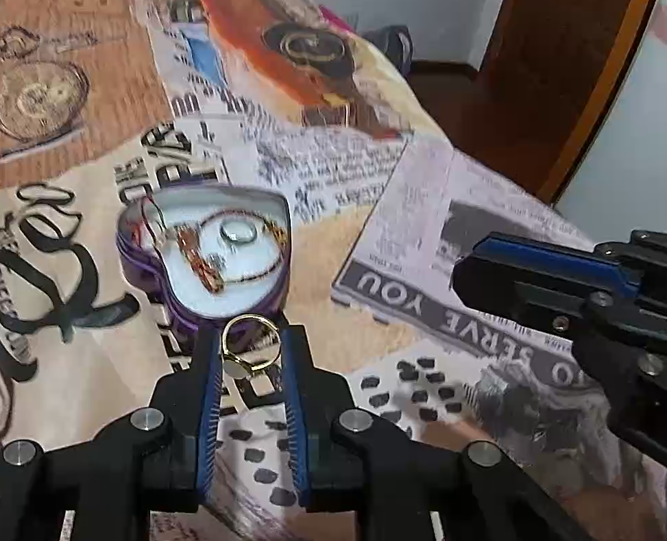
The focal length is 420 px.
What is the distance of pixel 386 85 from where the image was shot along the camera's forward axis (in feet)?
2.097

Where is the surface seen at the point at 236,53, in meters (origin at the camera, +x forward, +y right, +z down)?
(0.555, -0.134, -0.322)

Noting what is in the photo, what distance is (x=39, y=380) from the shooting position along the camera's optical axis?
16.5cm

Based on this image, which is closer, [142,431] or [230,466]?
[142,431]

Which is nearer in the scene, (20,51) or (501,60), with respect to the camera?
(20,51)

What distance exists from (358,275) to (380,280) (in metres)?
0.014

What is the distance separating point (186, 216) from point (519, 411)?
8.75 inches

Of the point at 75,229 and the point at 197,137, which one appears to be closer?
the point at 75,229

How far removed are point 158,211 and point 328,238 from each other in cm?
11.0

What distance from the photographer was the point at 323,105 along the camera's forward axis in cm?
56.6

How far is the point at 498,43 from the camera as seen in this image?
1792mm

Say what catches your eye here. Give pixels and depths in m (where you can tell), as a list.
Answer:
- tin [144,266]: 0.201 m
- gold ring [250,344]

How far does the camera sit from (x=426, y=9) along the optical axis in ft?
5.388

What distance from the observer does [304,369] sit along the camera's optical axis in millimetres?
108

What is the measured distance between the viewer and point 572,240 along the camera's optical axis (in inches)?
12.32

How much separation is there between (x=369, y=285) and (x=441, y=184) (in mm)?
137

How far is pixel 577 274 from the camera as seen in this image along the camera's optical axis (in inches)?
4.61

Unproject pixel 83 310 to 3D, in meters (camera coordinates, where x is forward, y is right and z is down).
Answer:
(0.194, -0.130, 0.024)
